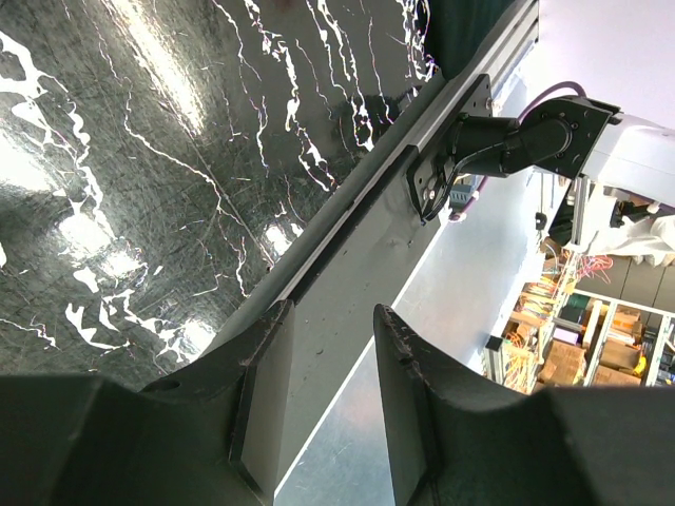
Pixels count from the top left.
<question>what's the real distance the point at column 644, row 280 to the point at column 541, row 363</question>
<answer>about 57.0 in</answer>
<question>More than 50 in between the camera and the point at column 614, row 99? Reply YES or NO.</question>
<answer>NO</answer>
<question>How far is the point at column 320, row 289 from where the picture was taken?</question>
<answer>about 13.4 in</answer>
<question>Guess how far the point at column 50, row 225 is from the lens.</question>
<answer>about 7.1 in</answer>
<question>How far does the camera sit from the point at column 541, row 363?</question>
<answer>about 135.4 in</answer>
